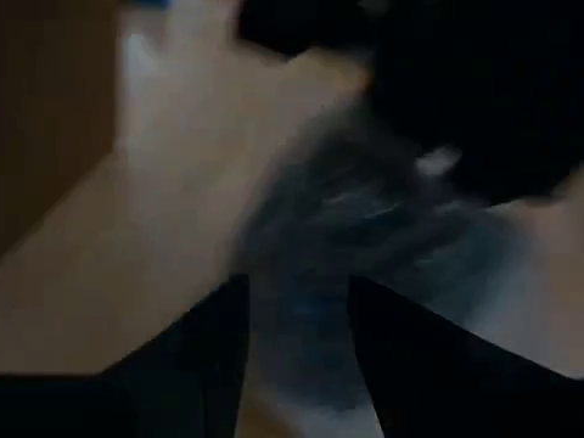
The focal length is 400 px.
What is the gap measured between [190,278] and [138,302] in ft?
0.106

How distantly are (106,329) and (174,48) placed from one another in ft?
0.934

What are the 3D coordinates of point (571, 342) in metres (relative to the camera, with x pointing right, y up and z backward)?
(0.190, -0.084, -0.282)

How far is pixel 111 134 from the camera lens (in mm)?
254

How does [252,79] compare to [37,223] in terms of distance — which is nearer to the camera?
[37,223]

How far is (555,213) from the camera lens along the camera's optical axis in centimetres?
37.6

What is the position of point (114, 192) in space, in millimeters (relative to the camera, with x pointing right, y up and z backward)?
(-114, 17, -245)

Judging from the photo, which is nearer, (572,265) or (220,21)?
(572,265)

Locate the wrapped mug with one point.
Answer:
(380, 268)

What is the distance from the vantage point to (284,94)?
0.372 metres

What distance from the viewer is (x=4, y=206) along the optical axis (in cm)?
18.1

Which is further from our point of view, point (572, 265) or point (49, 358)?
point (572, 265)

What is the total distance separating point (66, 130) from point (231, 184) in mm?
112

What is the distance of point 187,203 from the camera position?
10.12 inches

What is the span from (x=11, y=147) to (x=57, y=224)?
62mm

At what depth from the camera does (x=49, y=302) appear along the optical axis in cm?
19.1

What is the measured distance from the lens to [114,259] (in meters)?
0.217

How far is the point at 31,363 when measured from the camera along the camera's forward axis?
0.565ft
